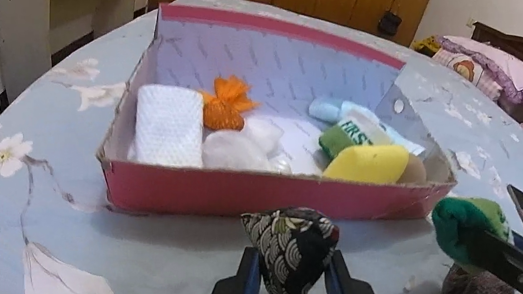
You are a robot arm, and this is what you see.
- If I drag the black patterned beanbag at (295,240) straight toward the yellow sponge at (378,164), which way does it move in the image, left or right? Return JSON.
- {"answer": "right"}
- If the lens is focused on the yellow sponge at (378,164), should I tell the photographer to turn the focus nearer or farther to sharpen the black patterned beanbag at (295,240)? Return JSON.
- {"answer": "nearer"}
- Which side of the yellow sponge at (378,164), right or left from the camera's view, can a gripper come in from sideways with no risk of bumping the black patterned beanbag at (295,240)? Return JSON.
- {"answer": "right"}
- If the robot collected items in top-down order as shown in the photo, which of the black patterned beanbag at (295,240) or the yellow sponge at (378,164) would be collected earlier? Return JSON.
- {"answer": "the yellow sponge"}
